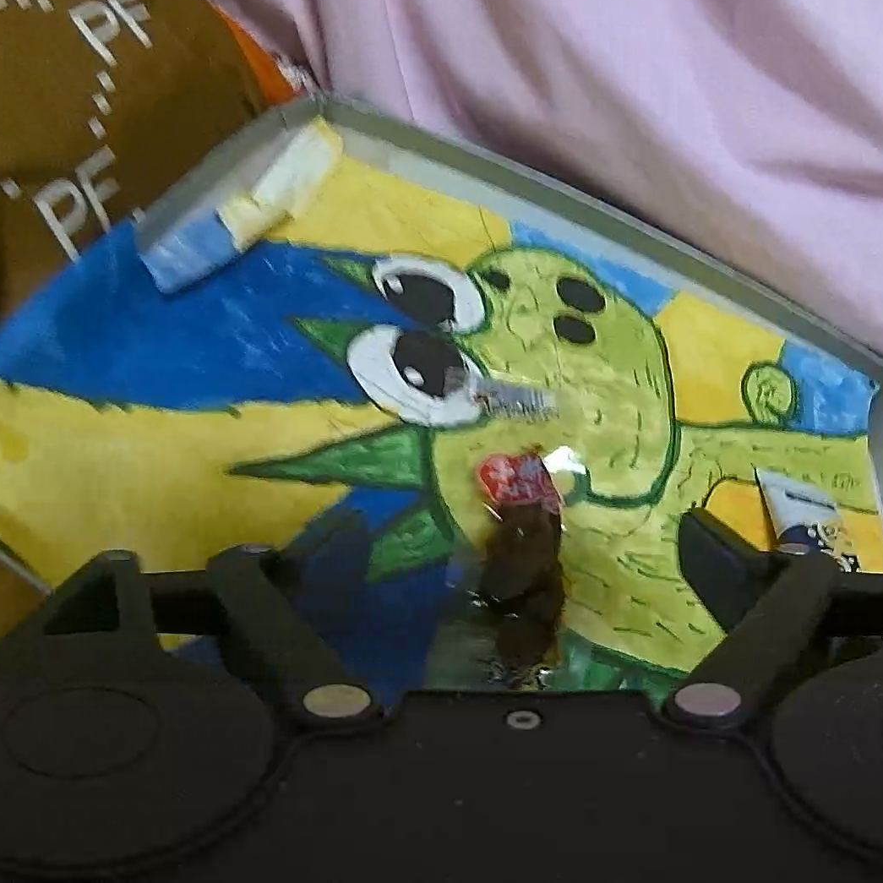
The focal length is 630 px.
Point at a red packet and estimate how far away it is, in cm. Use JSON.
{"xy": [514, 480], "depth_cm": 20.7}
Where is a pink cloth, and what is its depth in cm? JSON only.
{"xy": [856, 38], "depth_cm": 26.0}
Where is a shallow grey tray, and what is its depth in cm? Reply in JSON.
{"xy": [466, 171], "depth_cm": 29.2}
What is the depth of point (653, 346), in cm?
28.5
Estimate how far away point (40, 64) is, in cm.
13.7
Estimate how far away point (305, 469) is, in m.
0.188
